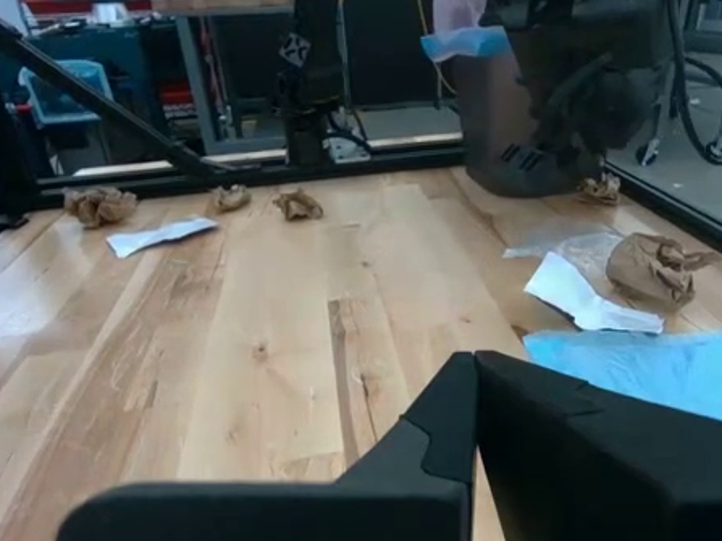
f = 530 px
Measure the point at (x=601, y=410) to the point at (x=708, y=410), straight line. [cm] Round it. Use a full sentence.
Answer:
The distance of the point at (x=601, y=410) from the point at (x=708, y=410) is about 29 cm.
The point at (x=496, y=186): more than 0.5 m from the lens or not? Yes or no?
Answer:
yes
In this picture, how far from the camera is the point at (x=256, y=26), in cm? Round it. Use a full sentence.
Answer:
The z-distance from the camera to the point at (x=256, y=26) is 337 cm.
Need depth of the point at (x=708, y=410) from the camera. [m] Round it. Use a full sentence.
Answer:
The camera sees the point at (x=708, y=410) at a depth of 0.28 m.
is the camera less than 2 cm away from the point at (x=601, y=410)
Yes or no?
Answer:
no
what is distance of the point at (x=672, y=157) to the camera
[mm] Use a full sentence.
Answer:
The estimated depth of the point at (x=672, y=157) from the camera is 3167 mm.
